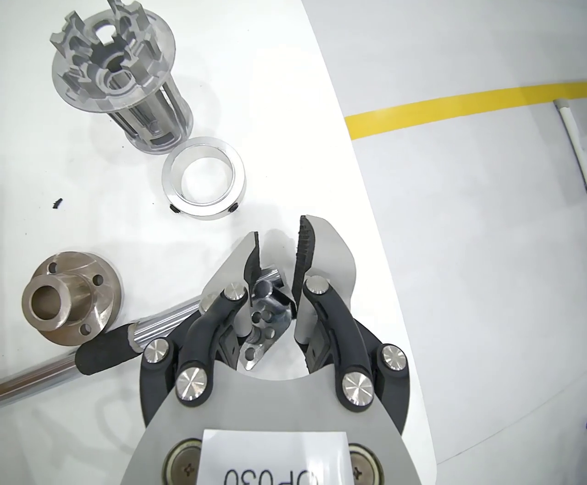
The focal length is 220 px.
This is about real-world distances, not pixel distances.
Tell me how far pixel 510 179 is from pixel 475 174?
0.632 ft

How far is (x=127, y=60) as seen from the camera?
91 mm

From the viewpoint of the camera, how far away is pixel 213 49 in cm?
15.9

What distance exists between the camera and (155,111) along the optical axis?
0.374 ft

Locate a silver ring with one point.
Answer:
(203, 183)

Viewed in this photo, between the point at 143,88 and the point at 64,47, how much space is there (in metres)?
0.039

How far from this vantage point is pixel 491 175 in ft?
3.019

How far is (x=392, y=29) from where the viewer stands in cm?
93.1

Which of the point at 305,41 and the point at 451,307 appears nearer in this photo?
the point at 305,41

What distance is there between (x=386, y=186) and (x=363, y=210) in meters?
0.824

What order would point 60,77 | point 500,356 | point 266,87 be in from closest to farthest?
point 60,77 → point 266,87 → point 500,356

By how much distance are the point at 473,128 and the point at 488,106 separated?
0.165 meters

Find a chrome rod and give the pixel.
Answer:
[160,322]

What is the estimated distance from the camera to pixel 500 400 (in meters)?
0.756

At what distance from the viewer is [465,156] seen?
0.925 m

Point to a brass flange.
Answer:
(69,298)

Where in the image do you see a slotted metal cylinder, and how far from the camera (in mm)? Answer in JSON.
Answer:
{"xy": [113, 79], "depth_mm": 95}

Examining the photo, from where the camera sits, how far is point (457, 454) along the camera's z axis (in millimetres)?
721

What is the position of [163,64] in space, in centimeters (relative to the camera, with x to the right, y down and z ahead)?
(-5.4, -7.4, 9.3)

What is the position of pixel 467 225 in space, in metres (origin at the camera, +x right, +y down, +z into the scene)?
(0.766, -0.034, 0.879)
